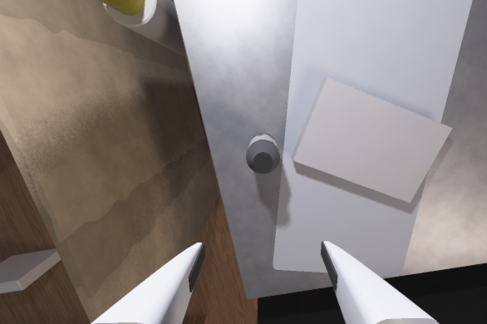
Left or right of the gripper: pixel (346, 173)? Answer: Right.
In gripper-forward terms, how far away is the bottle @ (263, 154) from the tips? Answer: 24.6 centimeters.
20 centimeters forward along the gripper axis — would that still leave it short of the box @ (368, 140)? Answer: Yes.
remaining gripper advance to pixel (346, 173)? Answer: 33.8 centimeters.
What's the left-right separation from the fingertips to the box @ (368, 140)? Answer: Right: 19.5 centimeters.
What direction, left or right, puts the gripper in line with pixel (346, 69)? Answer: Right.
